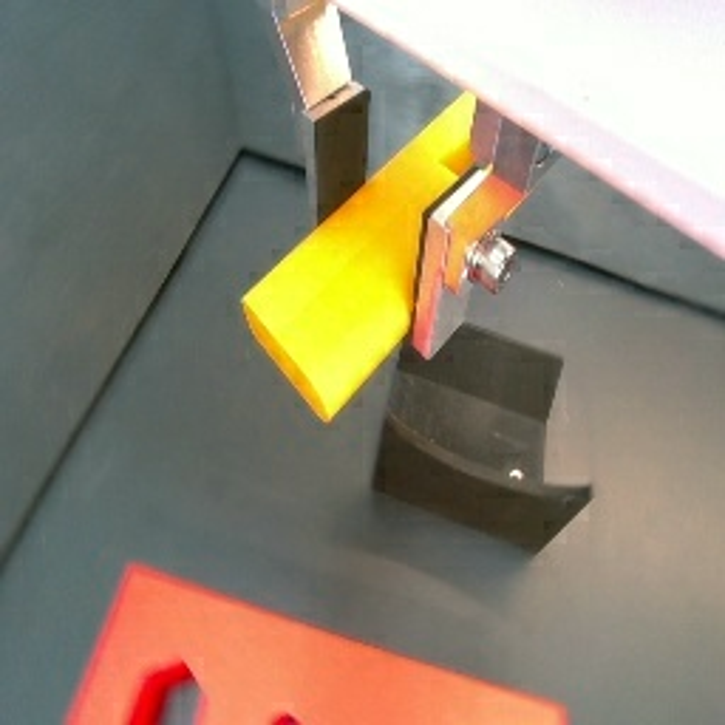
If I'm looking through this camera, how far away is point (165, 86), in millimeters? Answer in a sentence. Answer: The depth of point (165, 86) is 396 mm.
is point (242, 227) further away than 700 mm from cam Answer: no
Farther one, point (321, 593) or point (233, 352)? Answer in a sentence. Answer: Measured from the camera, the farther of point (321, 593) and point (233, 352) is point (233, 352).
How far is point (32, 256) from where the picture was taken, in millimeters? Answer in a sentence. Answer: The depth of point (32, 256) is 302 mm.
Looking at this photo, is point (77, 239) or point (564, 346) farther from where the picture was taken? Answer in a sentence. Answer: Out of point (77, 239) and point (564, 346), the one further from the camera is point (564, 346).
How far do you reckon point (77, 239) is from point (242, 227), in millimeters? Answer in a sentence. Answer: The straight-line distance between point (77, 239) and point (242, 227) is 138 mm.
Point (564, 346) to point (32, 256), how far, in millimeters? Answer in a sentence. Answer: As the crow flies, point (564, 346) to point (32, 256) is 414 mm.
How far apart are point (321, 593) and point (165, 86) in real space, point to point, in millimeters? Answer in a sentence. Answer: The vector from point (321, 593) to point (165, 86) has a length of 351 mm.
